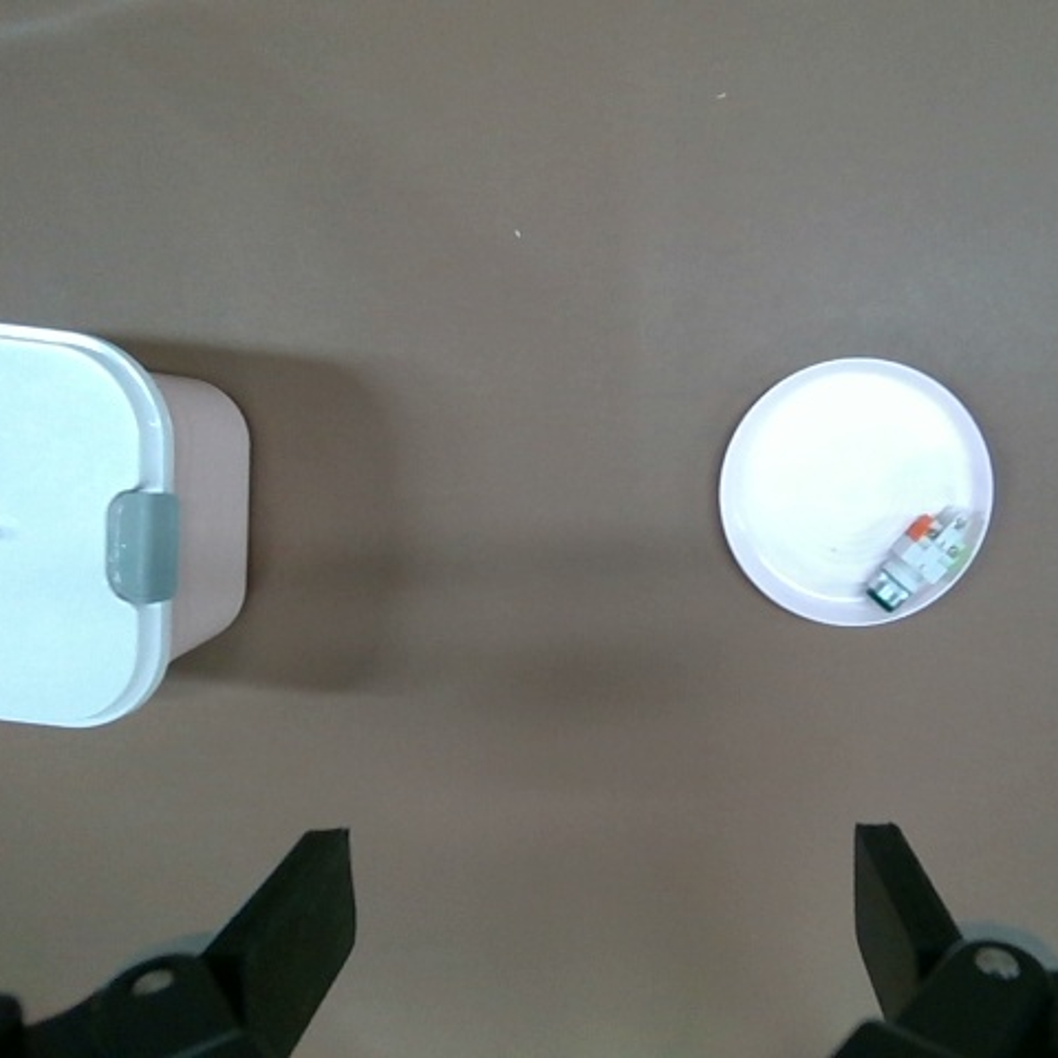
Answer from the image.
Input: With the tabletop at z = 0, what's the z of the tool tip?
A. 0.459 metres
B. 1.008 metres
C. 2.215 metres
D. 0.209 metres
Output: A
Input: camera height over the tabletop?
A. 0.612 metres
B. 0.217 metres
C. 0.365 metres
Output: A
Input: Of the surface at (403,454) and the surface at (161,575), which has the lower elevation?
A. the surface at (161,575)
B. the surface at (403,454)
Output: B
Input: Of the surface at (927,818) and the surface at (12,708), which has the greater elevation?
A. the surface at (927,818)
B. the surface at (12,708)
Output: B
